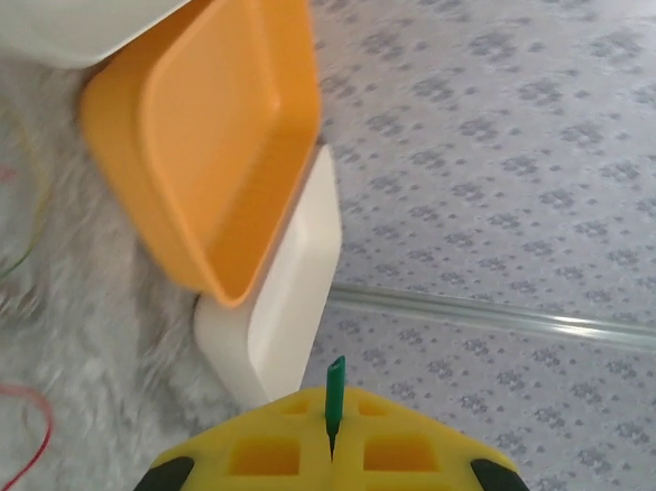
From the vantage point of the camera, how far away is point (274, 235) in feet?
1.651

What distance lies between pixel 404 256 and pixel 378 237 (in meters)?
0.068

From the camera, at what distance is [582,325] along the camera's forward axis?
0.856 meters

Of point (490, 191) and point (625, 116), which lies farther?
point (490, 191)

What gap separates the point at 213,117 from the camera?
0.475 meters

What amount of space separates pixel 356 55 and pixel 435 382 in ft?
1.969

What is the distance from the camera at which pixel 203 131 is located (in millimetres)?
458

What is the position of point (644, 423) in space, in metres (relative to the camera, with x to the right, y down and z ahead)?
(0.545, 0.306, 0.751)

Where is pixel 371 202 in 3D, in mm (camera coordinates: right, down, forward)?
(75, -74, 760)

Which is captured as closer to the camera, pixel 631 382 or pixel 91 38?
pixel 91 38

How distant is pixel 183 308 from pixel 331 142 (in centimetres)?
34.8

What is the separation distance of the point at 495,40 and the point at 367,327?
598mm

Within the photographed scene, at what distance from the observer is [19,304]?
0.917 ft

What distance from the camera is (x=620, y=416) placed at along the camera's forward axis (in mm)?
762

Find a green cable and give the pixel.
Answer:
[335, 378]

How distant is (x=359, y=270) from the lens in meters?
0.919

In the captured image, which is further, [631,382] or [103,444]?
[631,382]

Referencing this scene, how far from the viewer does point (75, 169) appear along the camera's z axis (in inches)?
12.22
